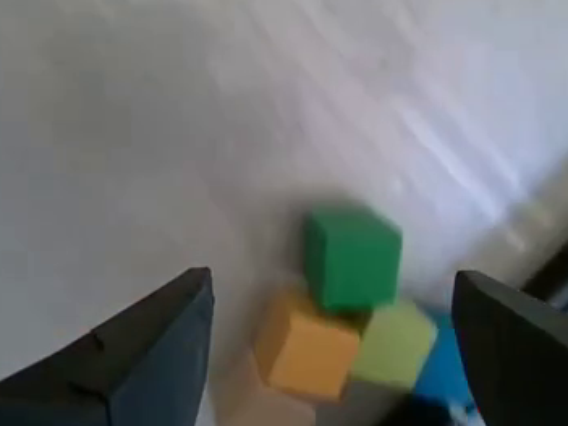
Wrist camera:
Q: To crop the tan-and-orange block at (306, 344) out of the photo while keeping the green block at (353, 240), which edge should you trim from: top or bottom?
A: bottom
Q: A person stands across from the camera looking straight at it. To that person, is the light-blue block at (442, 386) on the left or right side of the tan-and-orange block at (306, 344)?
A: left
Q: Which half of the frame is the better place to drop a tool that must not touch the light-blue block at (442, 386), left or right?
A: left
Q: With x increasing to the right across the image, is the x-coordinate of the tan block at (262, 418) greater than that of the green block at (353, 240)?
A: no
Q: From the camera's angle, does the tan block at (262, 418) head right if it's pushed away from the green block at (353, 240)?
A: no
